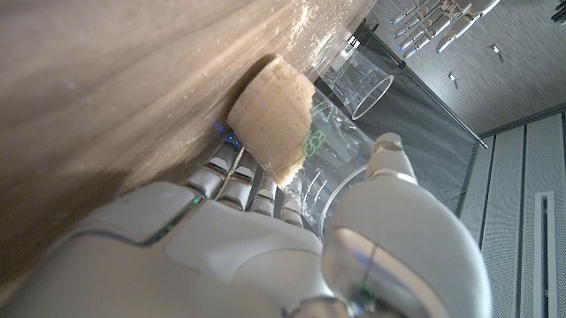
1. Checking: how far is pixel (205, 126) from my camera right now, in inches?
about 4.9 inches
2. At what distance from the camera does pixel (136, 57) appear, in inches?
about 2.0 inches
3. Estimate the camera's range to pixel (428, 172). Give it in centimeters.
about 88.6 centimeters
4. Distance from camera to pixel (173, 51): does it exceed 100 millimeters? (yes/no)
no
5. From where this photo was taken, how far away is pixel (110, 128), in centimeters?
about 6.1 centimeters
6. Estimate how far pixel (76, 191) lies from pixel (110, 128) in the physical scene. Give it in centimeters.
about 2.5 centimeters
